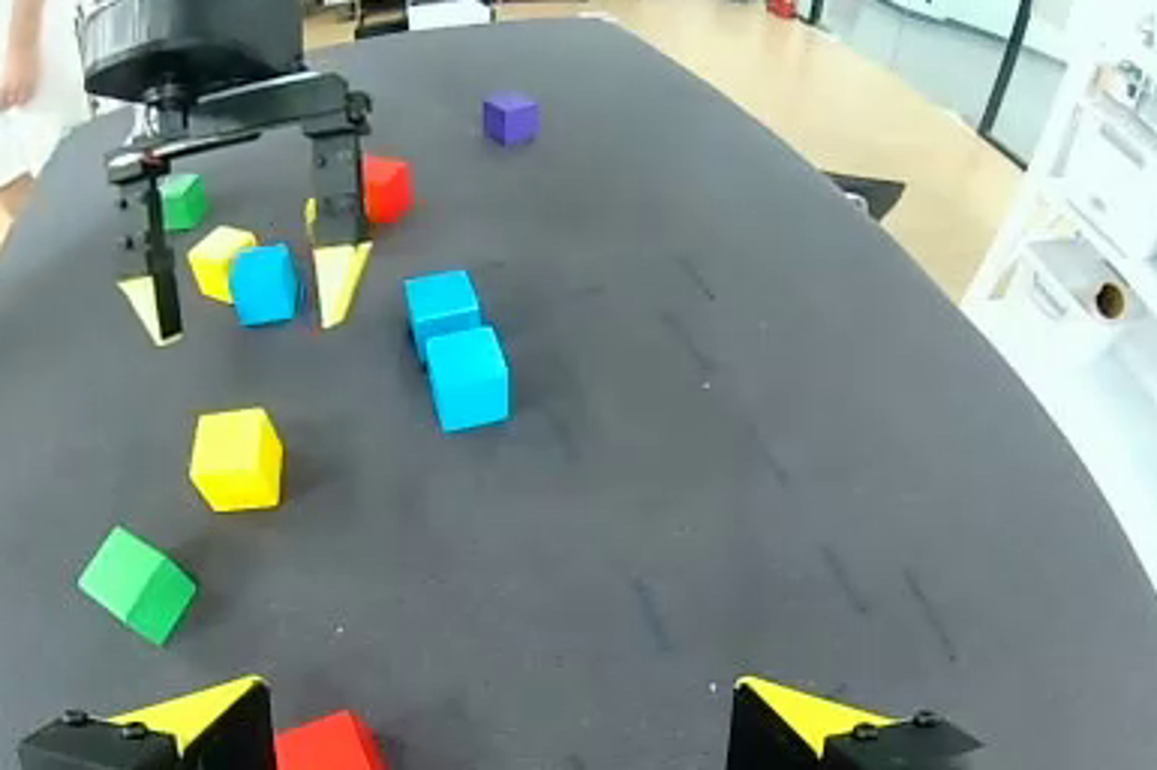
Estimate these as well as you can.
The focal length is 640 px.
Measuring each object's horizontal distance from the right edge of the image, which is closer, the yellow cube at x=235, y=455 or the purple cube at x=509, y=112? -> the purple cube
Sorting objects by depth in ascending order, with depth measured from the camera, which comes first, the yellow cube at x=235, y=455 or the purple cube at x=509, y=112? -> the yellow cube
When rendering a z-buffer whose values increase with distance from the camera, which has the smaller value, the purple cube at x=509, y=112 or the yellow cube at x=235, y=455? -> the yellow cube
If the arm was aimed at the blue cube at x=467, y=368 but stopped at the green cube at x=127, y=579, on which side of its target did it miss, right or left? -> left
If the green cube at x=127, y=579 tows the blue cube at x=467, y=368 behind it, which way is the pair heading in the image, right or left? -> left
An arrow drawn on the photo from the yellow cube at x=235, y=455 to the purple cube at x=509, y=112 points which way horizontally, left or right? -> right
